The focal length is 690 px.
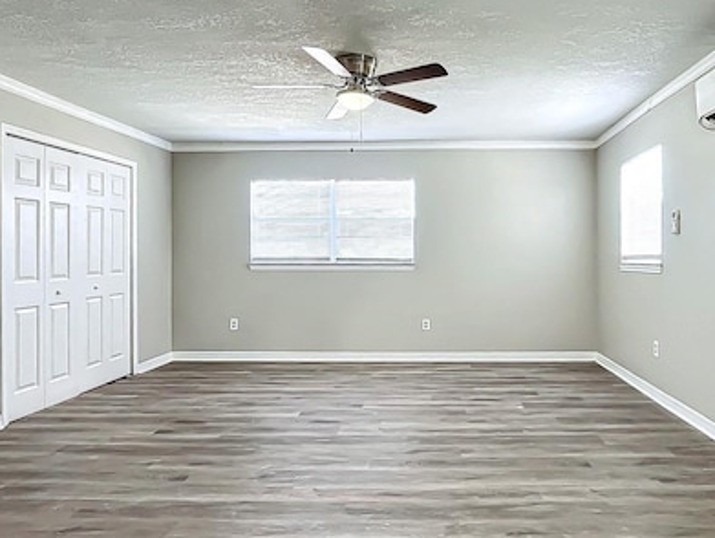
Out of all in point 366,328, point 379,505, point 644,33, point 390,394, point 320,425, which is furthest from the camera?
point 366,328

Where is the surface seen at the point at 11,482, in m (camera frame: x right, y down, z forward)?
(-1.77, 1.10, 3.71)

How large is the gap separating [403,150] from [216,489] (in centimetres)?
496

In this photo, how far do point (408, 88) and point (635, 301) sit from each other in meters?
2.76

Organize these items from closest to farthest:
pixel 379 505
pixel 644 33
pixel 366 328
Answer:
pixel 379 505 < pixel 644 33 < pixel 366 328

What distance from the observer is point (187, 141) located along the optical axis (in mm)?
7737

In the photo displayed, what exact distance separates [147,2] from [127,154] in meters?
3.66

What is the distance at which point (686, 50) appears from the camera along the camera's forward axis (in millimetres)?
4027

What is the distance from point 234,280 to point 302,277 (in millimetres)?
764

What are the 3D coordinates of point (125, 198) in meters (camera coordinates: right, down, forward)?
(-2.20, -0.66, 6.88)

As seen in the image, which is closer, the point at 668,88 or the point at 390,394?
the point at 668,88

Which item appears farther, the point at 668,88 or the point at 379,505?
the point at 668,88

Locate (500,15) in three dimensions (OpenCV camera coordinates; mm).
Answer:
(725, -1277, 3487)

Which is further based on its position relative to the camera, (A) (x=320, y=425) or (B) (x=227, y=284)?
(B) (x=227, y=284)

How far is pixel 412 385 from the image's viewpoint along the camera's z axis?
6203 mm

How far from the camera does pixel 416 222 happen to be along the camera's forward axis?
7.63 meters

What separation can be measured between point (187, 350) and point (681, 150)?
220 inches

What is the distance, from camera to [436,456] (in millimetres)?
3936

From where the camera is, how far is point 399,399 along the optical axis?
557 centimetres

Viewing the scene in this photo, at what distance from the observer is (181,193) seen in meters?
7.98

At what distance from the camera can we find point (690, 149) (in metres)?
4.57

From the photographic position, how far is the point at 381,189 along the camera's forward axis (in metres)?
7.71

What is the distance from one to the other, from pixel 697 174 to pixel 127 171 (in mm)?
5115
